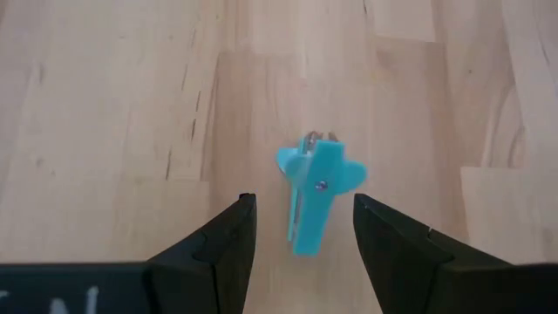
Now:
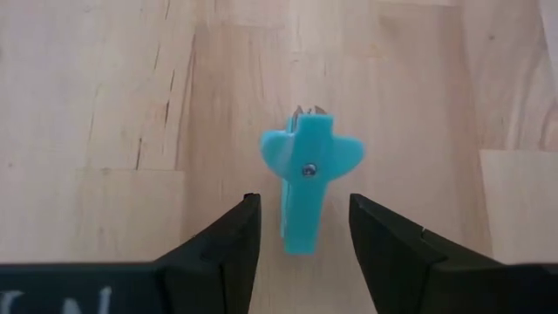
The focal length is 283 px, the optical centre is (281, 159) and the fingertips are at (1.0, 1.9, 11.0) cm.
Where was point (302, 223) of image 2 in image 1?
[312, 227]
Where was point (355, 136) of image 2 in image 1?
[360, 160]
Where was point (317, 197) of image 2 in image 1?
[326, 206]
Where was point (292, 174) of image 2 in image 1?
[306, 188]
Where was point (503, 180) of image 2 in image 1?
[479, 193]
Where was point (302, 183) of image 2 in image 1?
[314, 195]
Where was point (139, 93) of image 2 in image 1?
[169, 112]
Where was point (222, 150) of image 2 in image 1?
[241, 163]
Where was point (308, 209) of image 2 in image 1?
[319, 215]
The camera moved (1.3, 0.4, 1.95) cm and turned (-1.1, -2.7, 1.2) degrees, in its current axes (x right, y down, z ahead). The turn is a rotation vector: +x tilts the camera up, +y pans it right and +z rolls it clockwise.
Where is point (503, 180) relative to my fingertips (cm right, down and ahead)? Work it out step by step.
Match in image 1: (479, 193)
Lens distortion: small
Without the rotation = (479, 193) rotated by (1.1, 2.7, -1.2) degrees = (500, 184)
Shift in y = 184 - 180 = 4 px, too small to triangulate
Depth by eye: about 13.4 cm
Right of the camera: about 10.7 cm
Down from the camera: about 1.0 cm
From the fingertips = (right, down, depth) - fingertips = (10.7, 1.0, 13.4) - (1.0, 1.9, 11.0) = (9.7, -0.9, 2.4) cm
Between the fingers? no
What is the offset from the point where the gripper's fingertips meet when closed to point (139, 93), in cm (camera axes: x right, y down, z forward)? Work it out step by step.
Match in image 1: (169, 112)
Lens distortion: small
Without the rotation = (169, 112) rotated by (1.1, 2.7, -1.2) degrees = (183, 109)
Shift in x = 183 - 139 = 44 px
Pixels from centre = 183 - 281 = -98 px
Depth = (focal length * move right - pixels from centre * move ahead) / shift = (283 * 1.3 - (-98) * 1.95) / 44 = (367.9 - (-191.1)) / 44 = 559 / 44 = 12.7 cm
Right of the camera = (x - centre x) * depth / focal length = (139 - 281) * 12.7 / 283 = -6.4 cm
Down from the camera = (y - centre y) * depth / focal length = (93 - 159) * 12.7 / 283 = -3.0 cm
From the fingertips = (right, down, depth) - fingertips = (-6.4, -3.0, 12.7) - (1.0, 1.9, 11.0) = (-7.4, -4.9, 1.7) cm
Between the fingers? no
